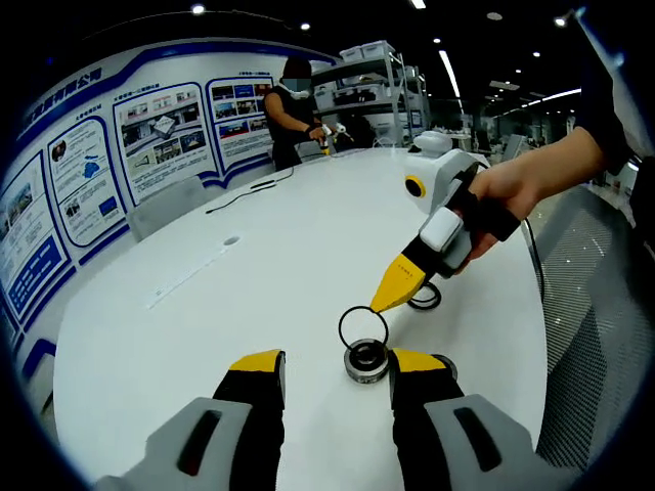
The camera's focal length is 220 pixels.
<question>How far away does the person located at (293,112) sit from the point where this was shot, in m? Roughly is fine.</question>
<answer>1.29 m.</answer>
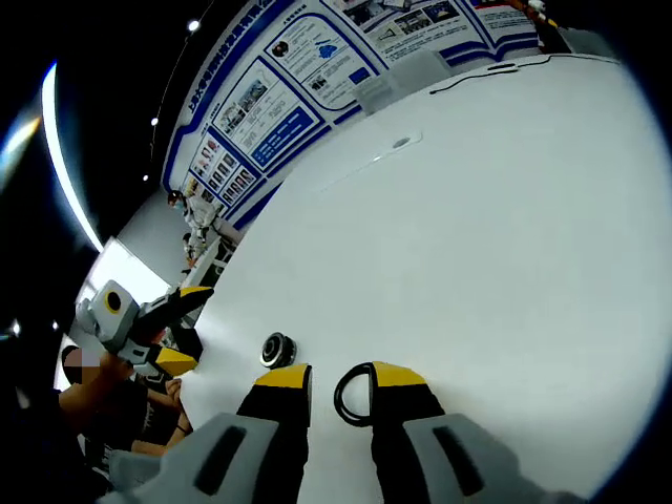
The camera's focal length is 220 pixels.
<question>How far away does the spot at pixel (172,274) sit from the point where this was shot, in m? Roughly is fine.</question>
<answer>3.28 m.</answer>
